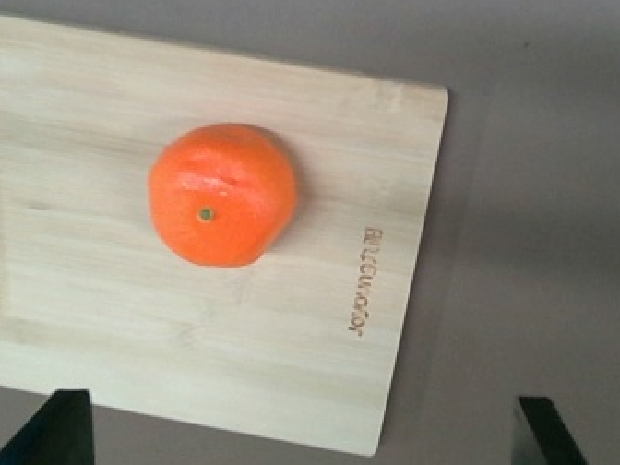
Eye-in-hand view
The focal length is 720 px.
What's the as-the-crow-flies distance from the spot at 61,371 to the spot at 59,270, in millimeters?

72mm

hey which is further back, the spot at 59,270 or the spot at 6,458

The spot at 59,270

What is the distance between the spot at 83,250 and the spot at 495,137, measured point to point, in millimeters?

250mm

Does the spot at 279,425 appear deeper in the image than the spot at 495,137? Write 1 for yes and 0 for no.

1

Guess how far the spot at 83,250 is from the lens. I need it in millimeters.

437mm

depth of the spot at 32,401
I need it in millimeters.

499mm

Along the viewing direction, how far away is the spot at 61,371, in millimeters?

474mm

